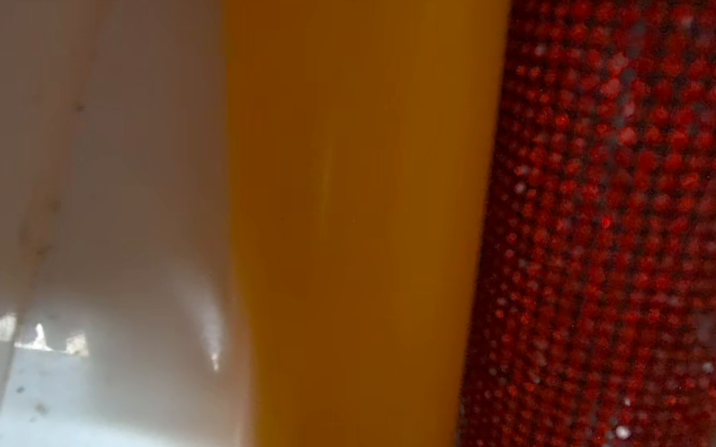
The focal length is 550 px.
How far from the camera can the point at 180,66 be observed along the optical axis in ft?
0.26

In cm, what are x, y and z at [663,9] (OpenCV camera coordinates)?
(3.3, -2.2, 6.2)

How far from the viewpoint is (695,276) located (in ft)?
0.23

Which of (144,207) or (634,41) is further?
(144,207)

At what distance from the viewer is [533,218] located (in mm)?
71

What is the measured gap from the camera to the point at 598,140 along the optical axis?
0.07m

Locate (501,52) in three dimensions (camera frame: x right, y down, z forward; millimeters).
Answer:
(17, -19, 65)

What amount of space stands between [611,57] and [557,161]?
1.2cm

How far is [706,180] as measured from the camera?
66mm

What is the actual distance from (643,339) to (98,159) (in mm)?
79

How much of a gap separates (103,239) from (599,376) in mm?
74

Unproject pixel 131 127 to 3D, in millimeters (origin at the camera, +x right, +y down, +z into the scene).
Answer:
(-33, -13, 80)

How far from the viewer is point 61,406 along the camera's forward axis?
93mm

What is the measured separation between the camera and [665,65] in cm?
6.3

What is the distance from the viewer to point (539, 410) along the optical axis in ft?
0.25

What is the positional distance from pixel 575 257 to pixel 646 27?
0.086 feet

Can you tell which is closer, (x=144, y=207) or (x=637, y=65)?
(x=637, y=65)

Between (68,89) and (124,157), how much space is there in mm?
11

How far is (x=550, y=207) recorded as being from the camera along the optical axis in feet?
0.23
